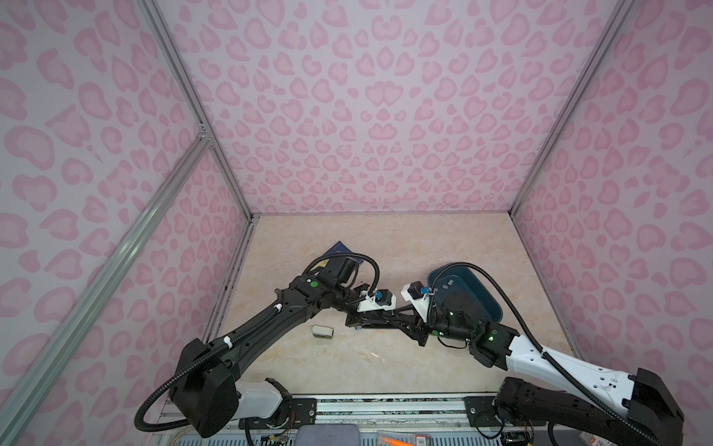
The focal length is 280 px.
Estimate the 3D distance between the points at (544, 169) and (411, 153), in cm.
51.3
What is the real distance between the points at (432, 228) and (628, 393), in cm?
82.3
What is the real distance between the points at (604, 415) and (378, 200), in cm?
95.1
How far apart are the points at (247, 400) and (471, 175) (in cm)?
104.5
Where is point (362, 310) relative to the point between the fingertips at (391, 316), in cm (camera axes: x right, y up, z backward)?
-7.6, 3.5, 6.9
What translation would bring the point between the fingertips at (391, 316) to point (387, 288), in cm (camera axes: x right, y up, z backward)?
-1.8, 9.2, 10.5
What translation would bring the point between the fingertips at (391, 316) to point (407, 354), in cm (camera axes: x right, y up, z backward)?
5.9, -14.9, -11.8
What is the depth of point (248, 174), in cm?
110.8
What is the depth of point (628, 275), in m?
0.75
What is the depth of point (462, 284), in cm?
100.0
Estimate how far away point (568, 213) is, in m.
0.95
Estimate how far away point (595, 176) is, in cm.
83.6
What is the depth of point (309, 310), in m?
0.55
